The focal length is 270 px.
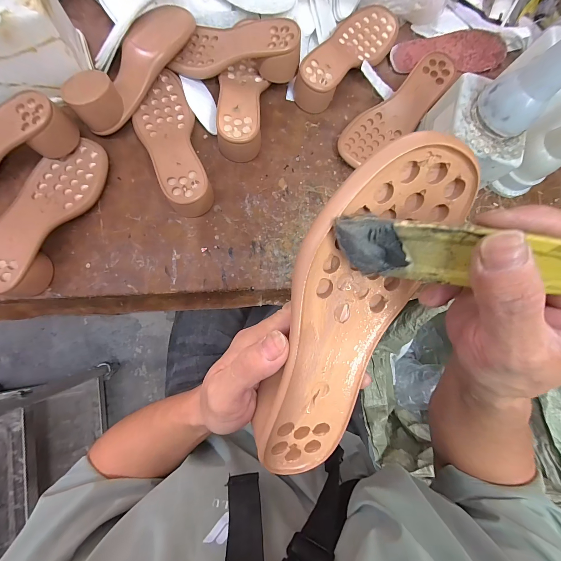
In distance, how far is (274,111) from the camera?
1.421ft

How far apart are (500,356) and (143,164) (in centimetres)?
46.3

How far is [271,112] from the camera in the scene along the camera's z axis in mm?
431

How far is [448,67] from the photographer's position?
1.397ft

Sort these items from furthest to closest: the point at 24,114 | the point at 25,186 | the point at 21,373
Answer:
the point at 21,373
the point at 25,186
the point at 24,114

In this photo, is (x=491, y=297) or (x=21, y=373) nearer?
(x=491, y=297)

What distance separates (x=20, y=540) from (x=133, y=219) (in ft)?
1.139

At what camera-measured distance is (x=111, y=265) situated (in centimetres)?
37.8

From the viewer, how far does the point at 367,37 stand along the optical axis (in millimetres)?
459

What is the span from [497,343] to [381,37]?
566 millimetres

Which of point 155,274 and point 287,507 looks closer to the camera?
point 287,507

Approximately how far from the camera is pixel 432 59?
0.426m

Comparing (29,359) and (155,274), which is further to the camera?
(29,359)

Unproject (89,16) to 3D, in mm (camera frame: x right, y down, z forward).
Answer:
(-299, -414, 417)

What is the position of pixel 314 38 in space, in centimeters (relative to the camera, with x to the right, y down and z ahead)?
(5.7, -40.8, 44.8)

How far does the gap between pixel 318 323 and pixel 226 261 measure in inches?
10.04

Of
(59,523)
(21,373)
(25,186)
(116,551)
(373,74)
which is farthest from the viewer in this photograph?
(21,373)

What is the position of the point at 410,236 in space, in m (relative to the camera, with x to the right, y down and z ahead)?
(0.066, -0.022, 0.134)

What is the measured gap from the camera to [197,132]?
0.412m

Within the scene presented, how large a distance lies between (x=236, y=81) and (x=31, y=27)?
0.244m

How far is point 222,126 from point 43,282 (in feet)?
1.052

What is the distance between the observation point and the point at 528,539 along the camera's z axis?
21.1cm

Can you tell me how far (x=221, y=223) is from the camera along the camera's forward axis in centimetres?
40.2
